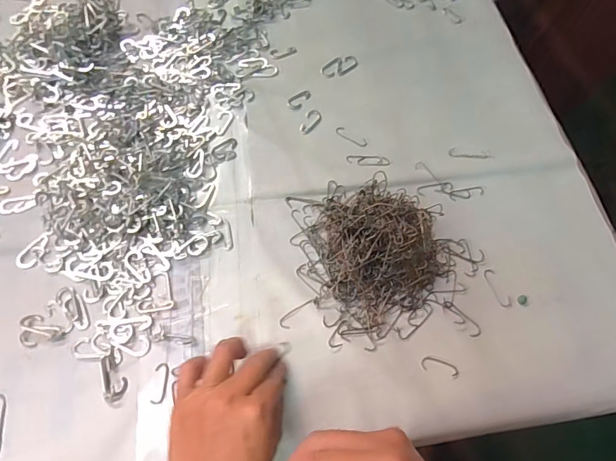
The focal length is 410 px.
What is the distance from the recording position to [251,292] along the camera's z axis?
1.354ft

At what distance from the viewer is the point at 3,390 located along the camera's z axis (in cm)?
37.3

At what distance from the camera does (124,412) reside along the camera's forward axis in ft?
1.190

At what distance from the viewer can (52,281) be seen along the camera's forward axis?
1.369 feet

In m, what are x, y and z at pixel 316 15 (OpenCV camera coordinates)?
(0.014, -0.311, 0.601)

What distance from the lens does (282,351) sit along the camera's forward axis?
1.268ft

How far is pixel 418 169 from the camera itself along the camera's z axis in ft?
1.563

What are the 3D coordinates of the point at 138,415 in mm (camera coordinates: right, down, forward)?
(-145, 158, 361)

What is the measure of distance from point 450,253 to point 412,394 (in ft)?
0.497

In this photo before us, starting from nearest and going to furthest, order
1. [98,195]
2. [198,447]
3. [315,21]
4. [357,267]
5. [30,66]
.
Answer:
[198,447] → [357,267] → [98,195] → [30,66] → [315,21]

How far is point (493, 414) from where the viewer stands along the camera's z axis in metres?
0.361

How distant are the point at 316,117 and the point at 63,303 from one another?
337mm

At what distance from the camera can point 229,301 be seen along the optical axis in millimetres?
408

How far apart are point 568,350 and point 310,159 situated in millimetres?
336

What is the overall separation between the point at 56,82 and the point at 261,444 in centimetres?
48.2

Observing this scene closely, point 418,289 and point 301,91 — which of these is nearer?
point 418,289

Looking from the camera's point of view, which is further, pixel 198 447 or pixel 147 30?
pixel 147 30

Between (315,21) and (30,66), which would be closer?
(30,66)

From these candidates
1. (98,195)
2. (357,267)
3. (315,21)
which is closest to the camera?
(357,267)

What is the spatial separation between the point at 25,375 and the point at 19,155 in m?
0.247

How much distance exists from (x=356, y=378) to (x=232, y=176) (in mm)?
255

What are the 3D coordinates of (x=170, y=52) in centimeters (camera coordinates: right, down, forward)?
(-18.0, -23.4, 55.6)

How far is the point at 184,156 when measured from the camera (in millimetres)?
474
